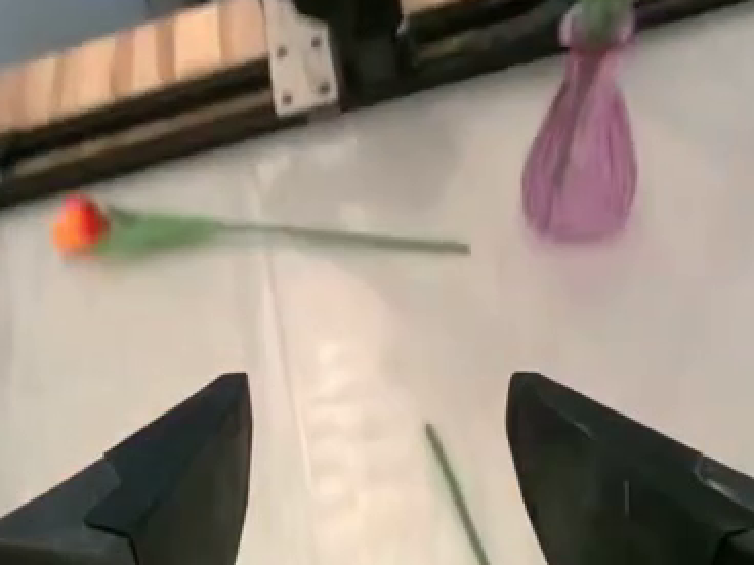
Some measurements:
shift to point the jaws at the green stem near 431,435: right: 5.5cm, down: 15.6cm
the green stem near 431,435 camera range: 38.8cm
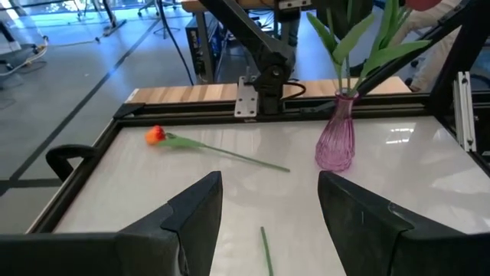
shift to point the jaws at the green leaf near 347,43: right: 11.2cm, up: 6.4cm
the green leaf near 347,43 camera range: 30.1cm
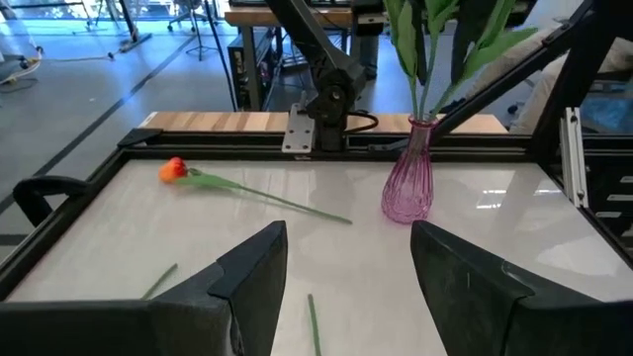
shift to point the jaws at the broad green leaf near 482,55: right: 14.1cm, up: 6.4cm
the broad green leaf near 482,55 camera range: 29.6cm
